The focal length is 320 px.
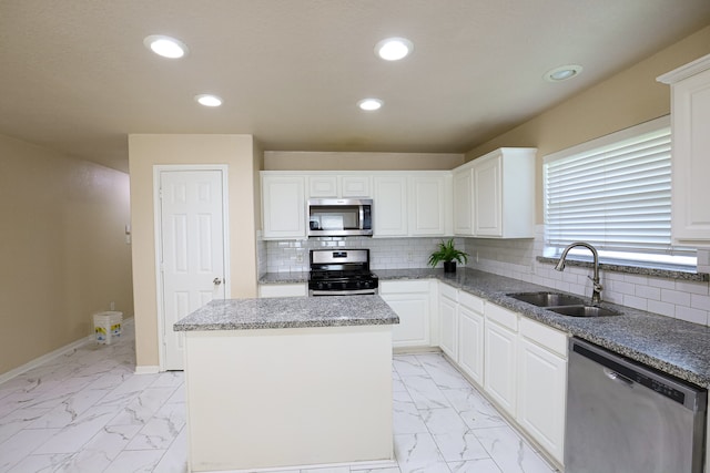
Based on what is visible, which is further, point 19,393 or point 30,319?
point 30,319

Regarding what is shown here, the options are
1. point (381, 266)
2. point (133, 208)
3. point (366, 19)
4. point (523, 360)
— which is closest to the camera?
point (366, 19)

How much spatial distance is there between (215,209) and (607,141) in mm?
3352

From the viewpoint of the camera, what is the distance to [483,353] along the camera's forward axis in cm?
262

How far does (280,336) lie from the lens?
72.2 inches

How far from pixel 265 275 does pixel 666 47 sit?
12.3 feet

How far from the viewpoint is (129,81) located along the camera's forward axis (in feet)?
6.82

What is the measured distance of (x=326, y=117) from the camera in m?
2.86

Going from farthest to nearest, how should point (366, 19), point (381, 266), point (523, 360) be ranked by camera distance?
point (381, 266)
point (523, 360)
point (366, 19)

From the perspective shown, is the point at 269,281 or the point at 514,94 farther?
the point at 269,281

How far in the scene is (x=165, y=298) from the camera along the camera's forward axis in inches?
129

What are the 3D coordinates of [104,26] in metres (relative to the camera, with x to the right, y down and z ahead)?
(-1.18, -1.00, 1.52)

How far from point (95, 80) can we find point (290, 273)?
101 inches

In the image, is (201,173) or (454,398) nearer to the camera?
(454,398)

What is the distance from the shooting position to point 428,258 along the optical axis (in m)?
4.26

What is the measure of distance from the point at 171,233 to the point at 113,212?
96.8 inches

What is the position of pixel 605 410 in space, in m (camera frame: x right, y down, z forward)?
(1.15, 0.80, 1.48)

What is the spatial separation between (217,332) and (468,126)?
113 inches

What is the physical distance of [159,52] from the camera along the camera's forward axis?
1.74 m

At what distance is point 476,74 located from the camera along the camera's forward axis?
6.81ft

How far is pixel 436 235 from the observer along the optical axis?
155 inches

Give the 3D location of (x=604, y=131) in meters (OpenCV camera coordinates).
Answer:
(1.71, -0.72, 2.21)

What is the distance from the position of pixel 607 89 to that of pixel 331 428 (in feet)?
9.27
